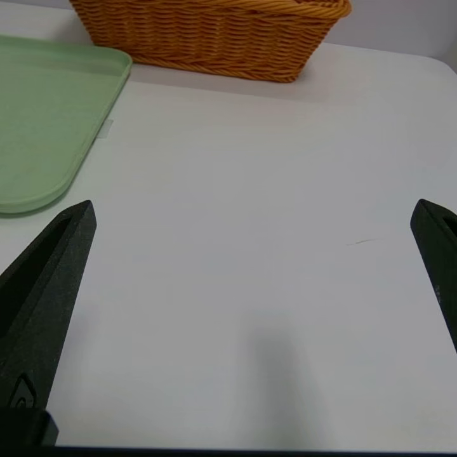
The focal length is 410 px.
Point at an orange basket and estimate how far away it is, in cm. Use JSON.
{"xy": [245, 39], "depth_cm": 41.0}
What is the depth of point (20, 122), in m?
0.337
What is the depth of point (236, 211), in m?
0.284
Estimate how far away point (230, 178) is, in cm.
31.3
